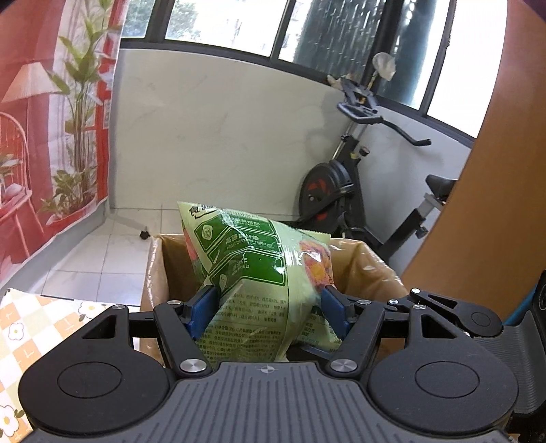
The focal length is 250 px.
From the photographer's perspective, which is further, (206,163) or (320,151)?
(320,151)

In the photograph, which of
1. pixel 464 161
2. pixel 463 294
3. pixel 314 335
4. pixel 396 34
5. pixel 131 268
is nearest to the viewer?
pixel 314 335

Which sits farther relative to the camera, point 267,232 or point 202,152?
point 202,152

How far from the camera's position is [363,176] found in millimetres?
1528

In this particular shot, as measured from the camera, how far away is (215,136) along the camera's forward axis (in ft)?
4.58

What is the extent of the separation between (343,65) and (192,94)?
1.09m

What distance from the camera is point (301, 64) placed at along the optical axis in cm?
141.7

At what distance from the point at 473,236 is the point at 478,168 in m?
0.15

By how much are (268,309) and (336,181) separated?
1.31 metres

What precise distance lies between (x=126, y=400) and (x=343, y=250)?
0.33 m

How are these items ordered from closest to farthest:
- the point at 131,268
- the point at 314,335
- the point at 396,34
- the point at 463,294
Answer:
the point at 314,335 < the point at 463,294 < the point at 131,268 < the point at 396,34

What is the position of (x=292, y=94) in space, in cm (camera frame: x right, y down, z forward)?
(13.1, -83.0, 138.4)

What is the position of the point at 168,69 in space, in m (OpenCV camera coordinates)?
(-0.555, -0.877, 1.086)

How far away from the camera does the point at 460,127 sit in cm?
99.5

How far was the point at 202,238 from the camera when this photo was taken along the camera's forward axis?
0.459ft

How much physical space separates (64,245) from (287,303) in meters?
1.29

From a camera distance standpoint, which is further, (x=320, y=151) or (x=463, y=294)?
(x=320, y=151)

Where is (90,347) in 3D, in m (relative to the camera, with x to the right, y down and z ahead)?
(-0.056, 0.036, 0.057)

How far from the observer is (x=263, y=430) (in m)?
0.04

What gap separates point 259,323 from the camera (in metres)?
0.12

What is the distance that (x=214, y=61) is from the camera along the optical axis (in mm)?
1147

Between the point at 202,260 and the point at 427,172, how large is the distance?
1.27 meters

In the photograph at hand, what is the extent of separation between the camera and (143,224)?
1.39 metres
